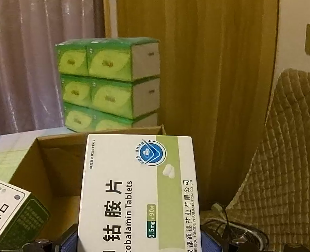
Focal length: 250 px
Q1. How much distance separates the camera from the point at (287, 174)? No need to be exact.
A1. 63 centimeters.

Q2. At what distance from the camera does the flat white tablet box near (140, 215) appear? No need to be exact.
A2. 12 centimeters.

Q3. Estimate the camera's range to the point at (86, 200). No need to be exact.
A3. 13 centimeters.

